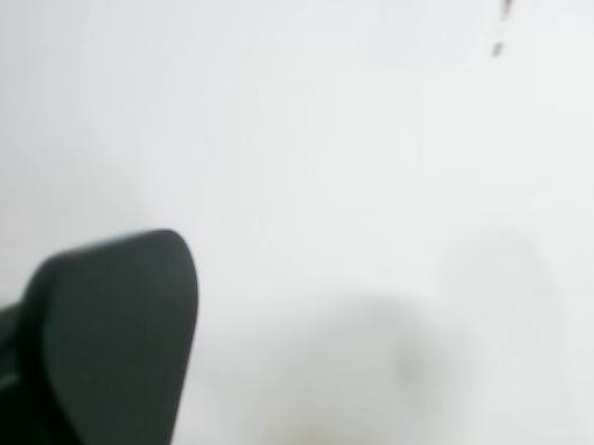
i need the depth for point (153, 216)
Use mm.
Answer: 197mm
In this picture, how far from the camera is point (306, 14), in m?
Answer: 0.203m
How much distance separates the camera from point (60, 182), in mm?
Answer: 212mm
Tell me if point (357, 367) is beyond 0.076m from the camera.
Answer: Yes
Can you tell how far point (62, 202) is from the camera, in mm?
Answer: 209mm
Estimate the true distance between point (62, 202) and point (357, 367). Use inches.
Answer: 4.0in
